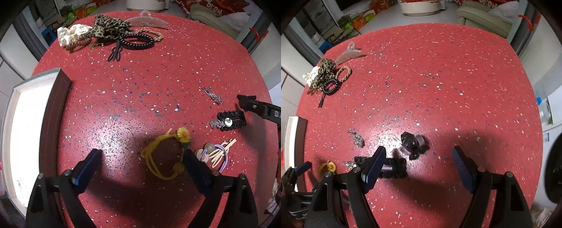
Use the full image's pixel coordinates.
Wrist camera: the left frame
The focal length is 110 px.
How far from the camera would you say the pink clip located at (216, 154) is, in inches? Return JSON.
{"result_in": 4.5}
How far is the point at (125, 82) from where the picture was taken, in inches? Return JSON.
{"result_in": 5.6}
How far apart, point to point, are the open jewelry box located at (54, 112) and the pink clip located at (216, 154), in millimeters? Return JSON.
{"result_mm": 219}
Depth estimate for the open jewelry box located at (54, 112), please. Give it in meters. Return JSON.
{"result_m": 0.105}
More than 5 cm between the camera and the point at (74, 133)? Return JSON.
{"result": true}
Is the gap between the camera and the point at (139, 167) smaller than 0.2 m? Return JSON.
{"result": true}
